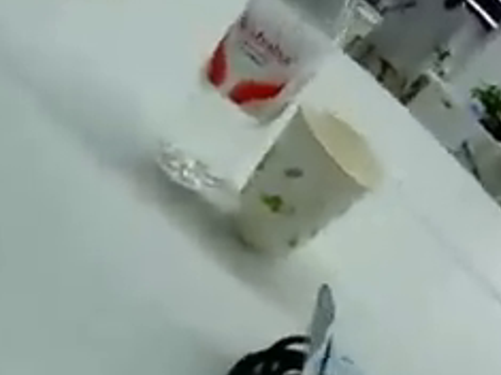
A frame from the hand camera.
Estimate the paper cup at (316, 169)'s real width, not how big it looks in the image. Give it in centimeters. ~5.3cm
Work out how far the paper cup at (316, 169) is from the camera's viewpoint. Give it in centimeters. ~23.5cm
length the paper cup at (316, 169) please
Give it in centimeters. ~9.9cm
